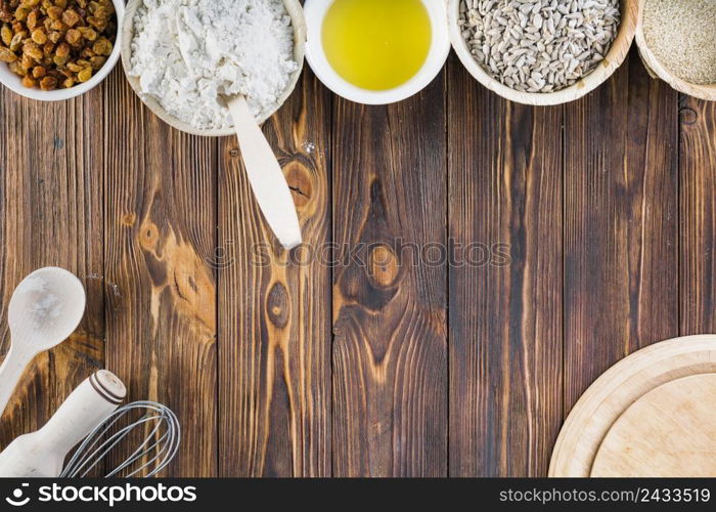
Guess how far the white wooden spoon @ column 264, row 174 is from the lens. (Unit: centimetres) -> 67.1 cm
What's the depth to the metal whisk, in centimetres? -> 75.4 cm
Tell me how far into the scene pixel column 81, row 40 sits, measured from the camera. (Unit: centimetres) -> 70.3 cm
